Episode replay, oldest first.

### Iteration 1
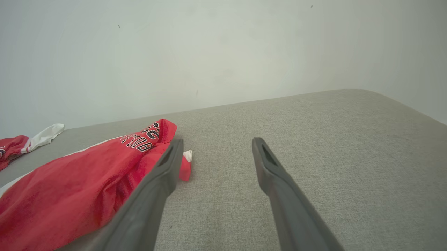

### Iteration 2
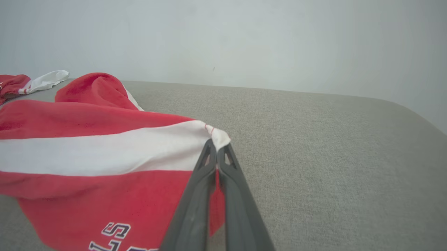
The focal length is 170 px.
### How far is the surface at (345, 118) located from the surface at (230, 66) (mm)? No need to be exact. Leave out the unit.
358

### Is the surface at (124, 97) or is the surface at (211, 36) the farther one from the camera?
surface at (211, 36)

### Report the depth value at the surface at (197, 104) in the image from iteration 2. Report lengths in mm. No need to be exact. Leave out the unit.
319

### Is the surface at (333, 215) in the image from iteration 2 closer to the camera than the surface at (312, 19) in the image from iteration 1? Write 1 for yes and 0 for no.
1

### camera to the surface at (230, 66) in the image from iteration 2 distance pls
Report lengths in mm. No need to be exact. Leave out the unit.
543

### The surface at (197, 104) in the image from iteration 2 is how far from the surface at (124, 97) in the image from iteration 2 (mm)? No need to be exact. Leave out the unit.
120

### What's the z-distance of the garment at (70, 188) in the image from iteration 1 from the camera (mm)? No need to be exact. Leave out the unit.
196

